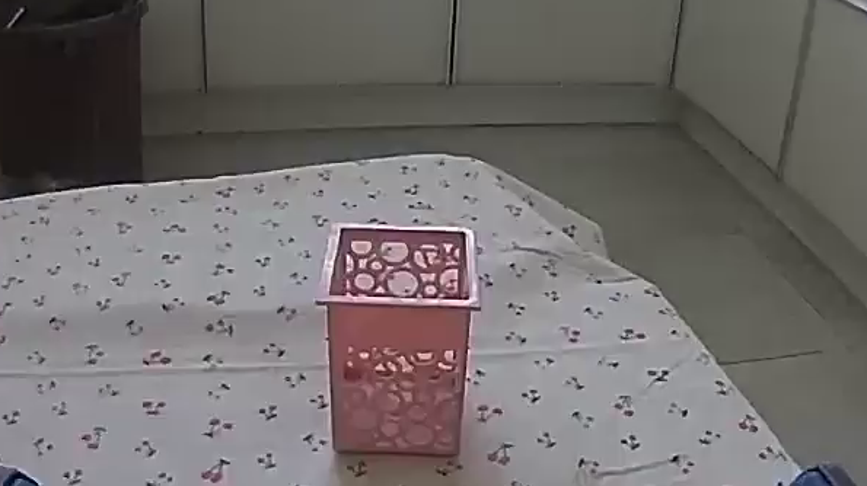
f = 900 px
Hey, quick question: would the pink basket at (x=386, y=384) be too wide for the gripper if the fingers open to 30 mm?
Yes.
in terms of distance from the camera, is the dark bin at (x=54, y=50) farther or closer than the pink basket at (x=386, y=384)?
Farther.
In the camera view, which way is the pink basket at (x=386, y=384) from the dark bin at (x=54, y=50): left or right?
Right.
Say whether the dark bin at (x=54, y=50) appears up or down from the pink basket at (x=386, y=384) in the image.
Up.
